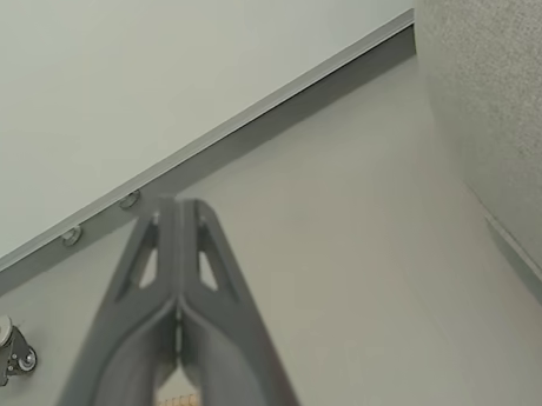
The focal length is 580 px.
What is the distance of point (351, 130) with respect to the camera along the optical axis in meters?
0.728

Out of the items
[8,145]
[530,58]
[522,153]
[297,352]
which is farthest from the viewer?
[8,145]

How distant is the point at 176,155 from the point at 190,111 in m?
0.070

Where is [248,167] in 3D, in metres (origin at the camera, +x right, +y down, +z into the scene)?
(-0.031, -0.047, 0.774)

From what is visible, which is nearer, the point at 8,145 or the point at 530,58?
the point at 530,58

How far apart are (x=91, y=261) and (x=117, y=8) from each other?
0.385 meters

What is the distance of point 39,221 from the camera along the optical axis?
750 mm

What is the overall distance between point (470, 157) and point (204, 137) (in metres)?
0.393

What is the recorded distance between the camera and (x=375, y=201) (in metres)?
0.656

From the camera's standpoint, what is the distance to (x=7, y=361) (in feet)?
2.279

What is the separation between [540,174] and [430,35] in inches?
4.47

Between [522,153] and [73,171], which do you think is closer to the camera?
[522,153]

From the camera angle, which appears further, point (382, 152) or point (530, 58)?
point (382, 152)

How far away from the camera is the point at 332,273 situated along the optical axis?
62.8 cm

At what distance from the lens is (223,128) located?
0.726m

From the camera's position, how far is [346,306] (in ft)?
1.964

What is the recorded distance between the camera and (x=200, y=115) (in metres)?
0.704

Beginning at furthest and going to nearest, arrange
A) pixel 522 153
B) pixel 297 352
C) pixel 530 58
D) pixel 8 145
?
pixel 8 145 → pixel 297 352 → pixel 522 153 → pixel 530 58

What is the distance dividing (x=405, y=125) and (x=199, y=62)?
24.5cm

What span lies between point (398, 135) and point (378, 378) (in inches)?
10.91

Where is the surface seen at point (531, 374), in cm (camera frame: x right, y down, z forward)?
(19.7, 13.2, 49.9)

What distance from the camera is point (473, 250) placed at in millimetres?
577

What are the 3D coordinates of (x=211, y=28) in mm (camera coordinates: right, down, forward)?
(-65, -193, 629)
